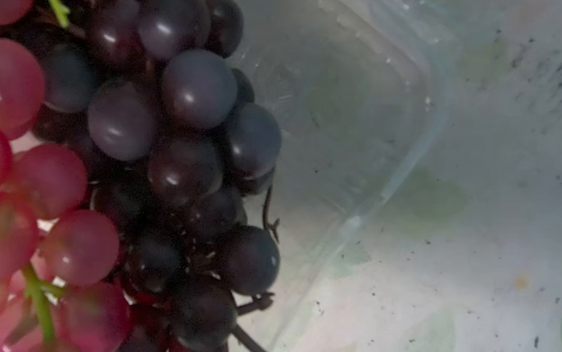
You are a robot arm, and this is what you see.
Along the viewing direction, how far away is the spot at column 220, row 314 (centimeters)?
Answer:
Roughly 10.1 cm.
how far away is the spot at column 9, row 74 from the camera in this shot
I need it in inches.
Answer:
2.7 in or so.
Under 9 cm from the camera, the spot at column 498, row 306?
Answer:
No
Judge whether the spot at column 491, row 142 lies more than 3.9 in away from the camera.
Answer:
Yes
